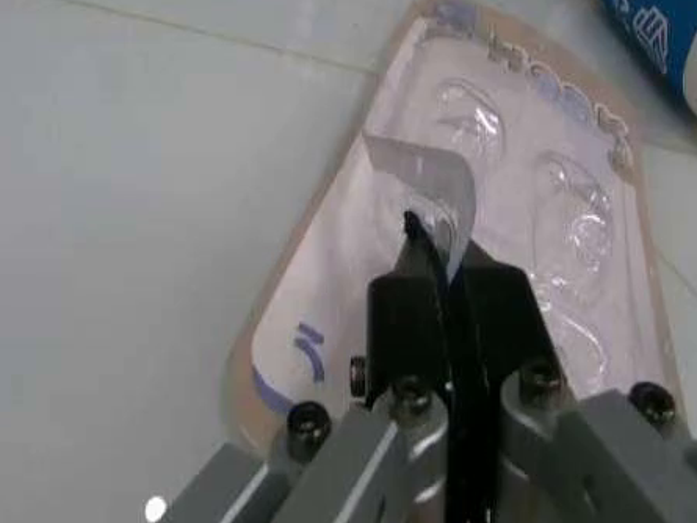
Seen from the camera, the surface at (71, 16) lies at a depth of 0.169 m.
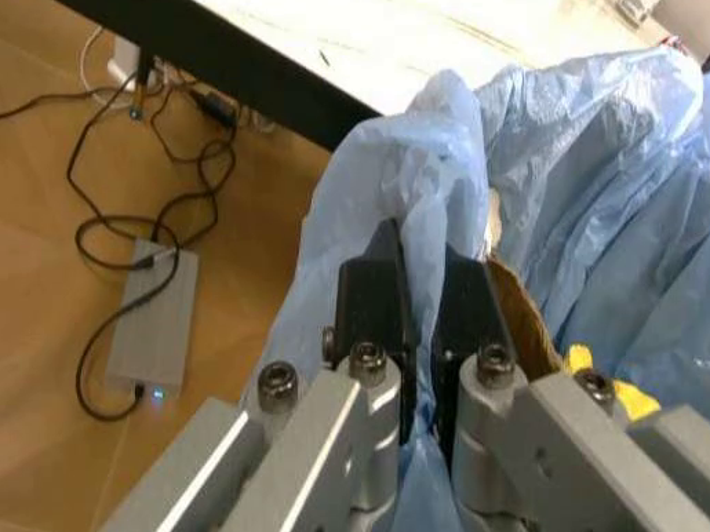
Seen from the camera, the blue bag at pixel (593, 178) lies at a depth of 0.214 m.
